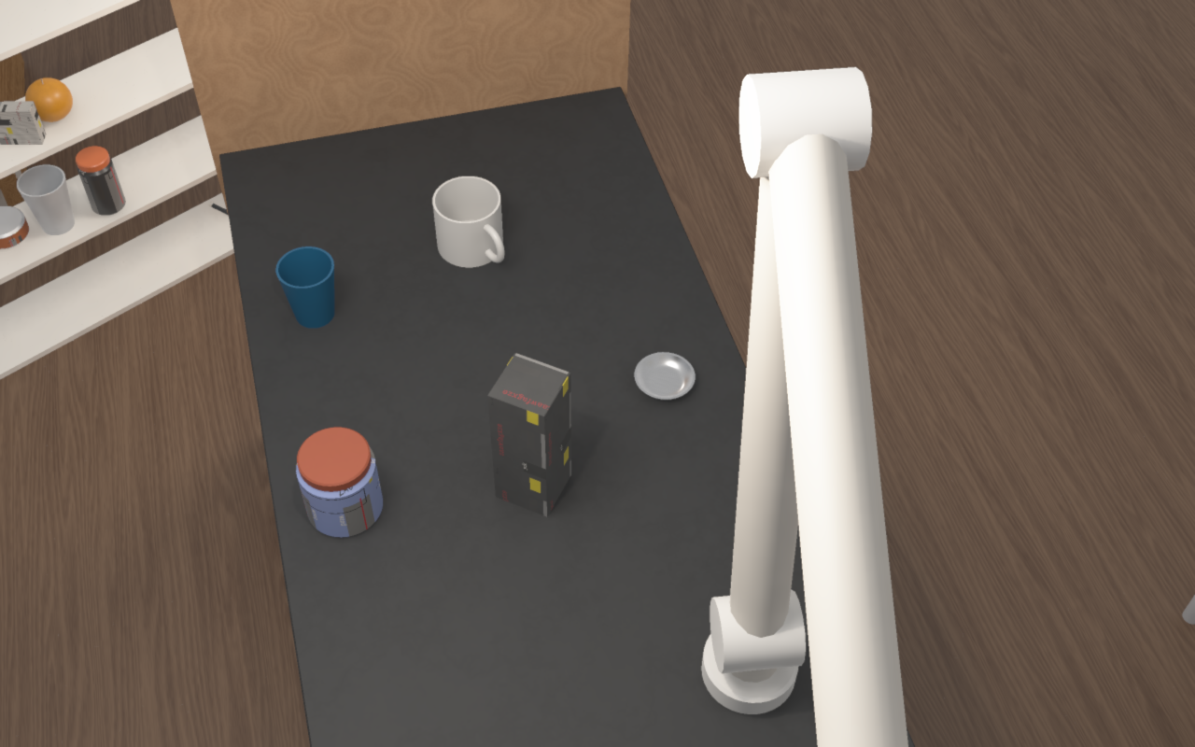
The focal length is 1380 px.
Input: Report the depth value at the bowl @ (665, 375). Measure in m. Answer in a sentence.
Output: The bowl @ (665, 375) has a depth from the camera of 1.77m.
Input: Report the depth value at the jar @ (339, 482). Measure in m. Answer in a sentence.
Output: Looking through the camera, the jar @ (339, 482) is about 1.53m away.
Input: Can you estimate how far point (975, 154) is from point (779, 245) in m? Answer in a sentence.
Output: The Euclidean distance from point (779, 245) to point (975, 154) measures 2.18m.
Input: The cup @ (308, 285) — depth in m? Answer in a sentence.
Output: The depth of the cup @ (308, 285) is 1.82m.
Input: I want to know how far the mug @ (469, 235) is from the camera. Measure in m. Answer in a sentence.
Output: The distance from the camera to the mug @ (469, 235) comes out to 1.84m.
